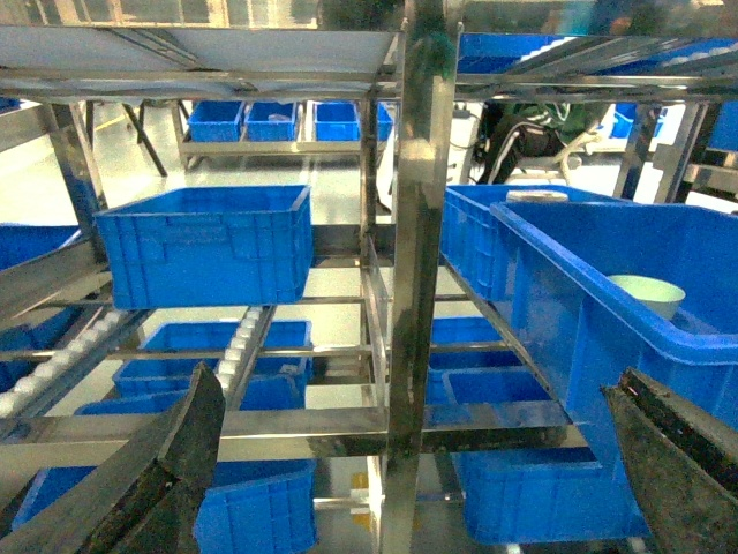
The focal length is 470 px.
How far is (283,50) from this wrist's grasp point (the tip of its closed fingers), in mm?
423

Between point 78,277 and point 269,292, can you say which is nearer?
point 269,292

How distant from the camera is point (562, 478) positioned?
0.77m

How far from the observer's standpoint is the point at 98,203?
1.06 meters

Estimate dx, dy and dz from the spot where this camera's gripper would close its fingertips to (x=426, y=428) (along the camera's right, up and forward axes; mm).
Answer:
(43, -131, 409)

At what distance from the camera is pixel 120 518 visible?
7.0 cm

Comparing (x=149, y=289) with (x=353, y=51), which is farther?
(x=149, y=289)

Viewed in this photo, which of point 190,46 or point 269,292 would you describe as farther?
point 269,292

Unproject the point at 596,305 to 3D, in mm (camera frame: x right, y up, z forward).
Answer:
(198, -16, 423)

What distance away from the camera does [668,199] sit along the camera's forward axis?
3.699ft

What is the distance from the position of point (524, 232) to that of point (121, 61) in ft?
1.62

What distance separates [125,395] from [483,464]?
30.41 inches

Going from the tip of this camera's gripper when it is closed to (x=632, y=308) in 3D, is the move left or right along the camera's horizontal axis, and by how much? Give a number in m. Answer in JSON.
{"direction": "right", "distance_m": 0.187}

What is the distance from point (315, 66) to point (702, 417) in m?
0.53

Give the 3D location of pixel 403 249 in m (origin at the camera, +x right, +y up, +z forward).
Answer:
(0.020, 0.033, 0.395)

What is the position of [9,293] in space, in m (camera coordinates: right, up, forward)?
(-0.670, -0.010, 0.841)

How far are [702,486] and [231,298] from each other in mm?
783

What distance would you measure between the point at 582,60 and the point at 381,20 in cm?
32.0

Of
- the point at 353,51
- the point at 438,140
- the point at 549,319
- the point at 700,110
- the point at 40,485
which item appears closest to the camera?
the point at 438,140

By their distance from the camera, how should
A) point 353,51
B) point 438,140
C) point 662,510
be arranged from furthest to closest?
point 353,51 > point 438,140 > point 662,510

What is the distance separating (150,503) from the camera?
0.08m

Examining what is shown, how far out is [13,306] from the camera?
837mm

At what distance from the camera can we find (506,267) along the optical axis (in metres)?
0.72

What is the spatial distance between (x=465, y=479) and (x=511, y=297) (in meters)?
0.37

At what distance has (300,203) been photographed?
0.84m

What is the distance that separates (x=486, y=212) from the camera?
2.595 feet

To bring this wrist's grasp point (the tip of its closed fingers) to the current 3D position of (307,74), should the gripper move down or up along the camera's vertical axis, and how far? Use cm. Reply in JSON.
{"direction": "up", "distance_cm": 28.7}
